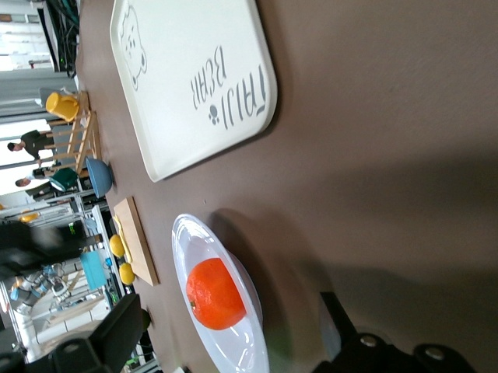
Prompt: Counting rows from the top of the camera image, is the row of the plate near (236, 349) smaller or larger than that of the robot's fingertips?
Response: larger

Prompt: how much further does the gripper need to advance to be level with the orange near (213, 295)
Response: approximately 12.6cm

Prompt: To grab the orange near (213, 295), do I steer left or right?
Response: left

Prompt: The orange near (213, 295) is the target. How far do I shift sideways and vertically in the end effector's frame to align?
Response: left by 2.5cm and down by 6.2cm

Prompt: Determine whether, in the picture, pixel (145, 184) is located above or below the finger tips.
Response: above

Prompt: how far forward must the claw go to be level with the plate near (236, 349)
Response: approximately 18.6cm

